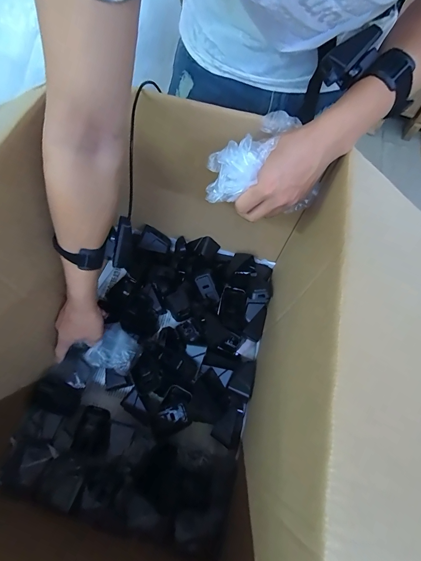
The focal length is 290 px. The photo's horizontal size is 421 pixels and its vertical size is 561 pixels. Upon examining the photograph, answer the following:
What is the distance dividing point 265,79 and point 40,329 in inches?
19.83

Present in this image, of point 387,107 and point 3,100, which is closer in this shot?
point 387,107

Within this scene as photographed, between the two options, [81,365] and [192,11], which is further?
[81,365]

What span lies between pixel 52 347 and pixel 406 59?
604mm

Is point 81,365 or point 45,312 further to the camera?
point 81,365

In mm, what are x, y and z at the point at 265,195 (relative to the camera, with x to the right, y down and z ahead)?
(63, -99, 339)

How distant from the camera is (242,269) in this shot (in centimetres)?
59.8

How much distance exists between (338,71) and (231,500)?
0.58m

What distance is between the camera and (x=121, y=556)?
0.41m

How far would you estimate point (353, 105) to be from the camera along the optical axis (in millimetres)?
302

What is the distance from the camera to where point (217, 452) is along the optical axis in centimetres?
49.7

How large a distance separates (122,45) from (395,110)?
290mm

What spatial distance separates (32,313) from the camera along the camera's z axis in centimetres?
40.3

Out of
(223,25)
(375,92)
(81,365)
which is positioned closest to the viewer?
(375,92)

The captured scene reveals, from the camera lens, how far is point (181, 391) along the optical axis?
0.50 metres

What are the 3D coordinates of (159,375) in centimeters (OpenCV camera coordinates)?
(-9.2, 17.0, 52.8)

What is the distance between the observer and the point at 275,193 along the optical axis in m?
0.34

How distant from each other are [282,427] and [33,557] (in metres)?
0.40

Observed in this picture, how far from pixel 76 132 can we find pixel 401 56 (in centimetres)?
33.9

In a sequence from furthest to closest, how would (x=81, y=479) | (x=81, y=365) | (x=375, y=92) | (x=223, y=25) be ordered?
(x=81, y=365), (x=81, y=479), (x=223, y=25), (x=375, y=92)

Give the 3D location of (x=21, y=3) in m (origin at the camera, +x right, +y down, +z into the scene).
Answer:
(-0.217, -0.318, 0.332)

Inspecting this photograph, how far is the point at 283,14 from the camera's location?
0.829 feet

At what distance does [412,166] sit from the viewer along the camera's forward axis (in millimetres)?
1588
